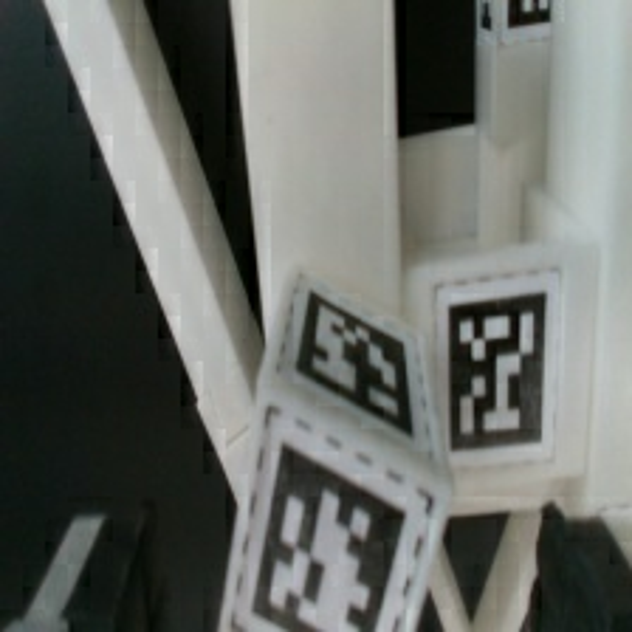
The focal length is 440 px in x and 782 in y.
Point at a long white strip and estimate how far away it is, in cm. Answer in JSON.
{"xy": [111, 49], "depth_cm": 15.9}
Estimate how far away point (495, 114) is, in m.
0.158
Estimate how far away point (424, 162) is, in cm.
18.7
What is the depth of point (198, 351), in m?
0.180
